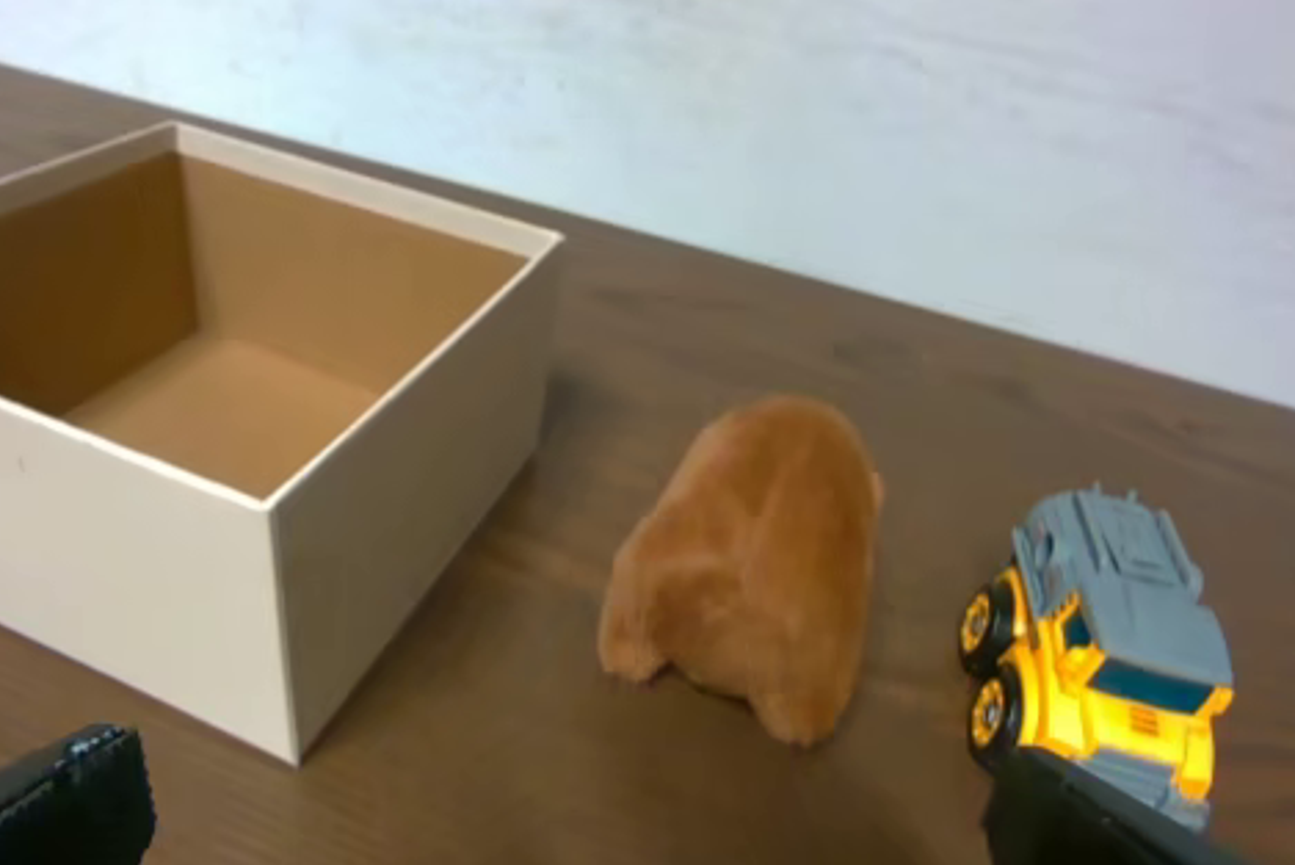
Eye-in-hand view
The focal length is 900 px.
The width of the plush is 7 cm.
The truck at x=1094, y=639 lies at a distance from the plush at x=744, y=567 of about 10 cm.
